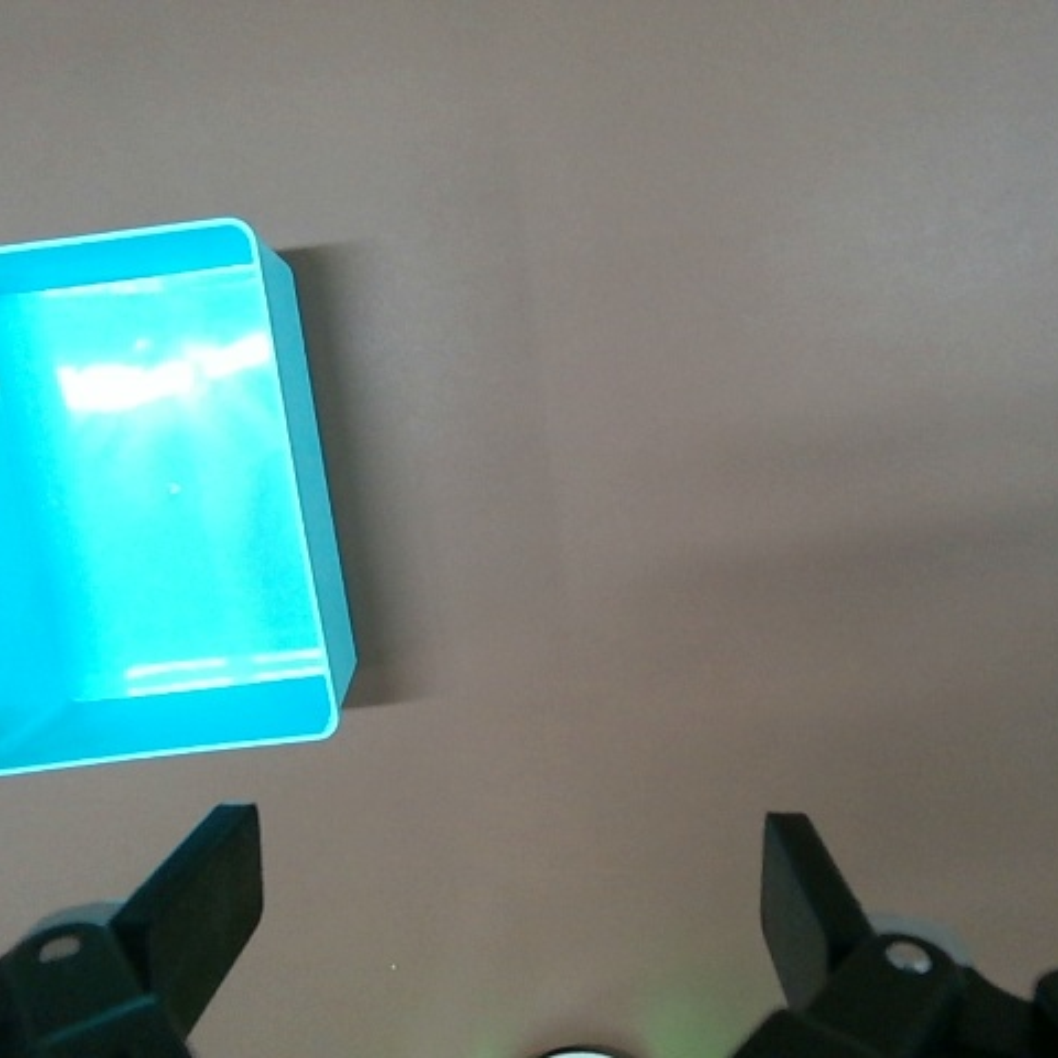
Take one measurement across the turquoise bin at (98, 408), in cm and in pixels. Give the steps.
Physical size ≈ 32.7 cm
Edge pixels: (62, 238), (149, 756)
Size in pixels = √((149 − 62)² + (756 − 238)²) = 525 px
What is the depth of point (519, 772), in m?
0.660
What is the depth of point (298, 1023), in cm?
69.6
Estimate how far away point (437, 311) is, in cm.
59.7
